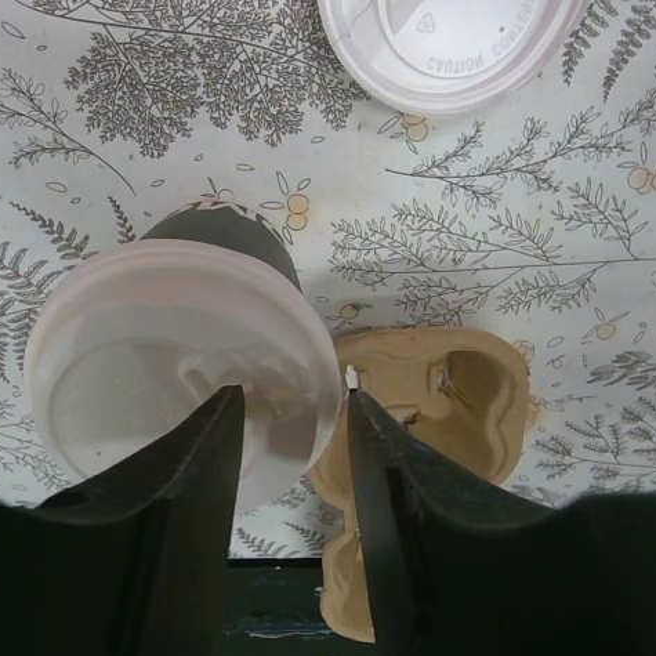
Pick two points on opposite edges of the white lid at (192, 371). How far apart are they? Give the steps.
Physical size ≈ 8.5 cm
Opposite edges: (30, 338), (339, 402)
Size in pixels = √((339 - 30)² + (402 - 338)²) = 316 px
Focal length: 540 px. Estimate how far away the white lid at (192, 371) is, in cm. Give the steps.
Distance from the camera = focal length × physical size / size in pixels = 540 × 8.5 / 316 = 14.5 cm
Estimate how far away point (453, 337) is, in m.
0.219
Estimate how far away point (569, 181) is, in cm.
23.6
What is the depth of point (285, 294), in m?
0.144
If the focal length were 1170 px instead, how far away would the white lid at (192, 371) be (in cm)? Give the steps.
Distance from the camera = focal length × physical size / size in pixels = 1170 × 8.5 / 316 = 31.5 cm
